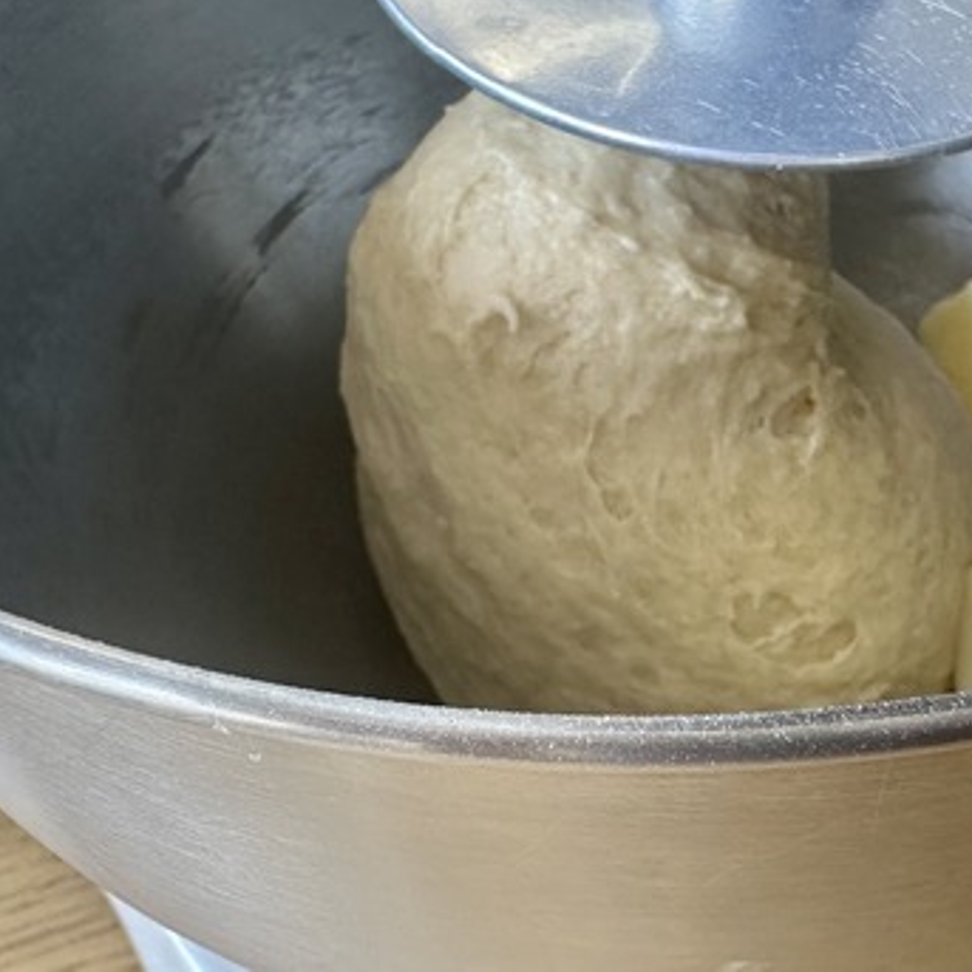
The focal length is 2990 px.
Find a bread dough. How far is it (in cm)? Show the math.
Position in the image: (644, 437)
Endpoints: (361, 228), (950, 664)
Apparent size = √((950 - 361)² + (664 - 228)²) = 733 px
Actual size ≈ 11.1 cm
Distance from the camera = focal length · actual size / apparent size = 2990 · 11.1 / 733 = 45.3 cm
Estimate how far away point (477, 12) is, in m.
0.407
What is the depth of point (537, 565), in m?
0.452
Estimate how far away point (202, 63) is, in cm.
51.7
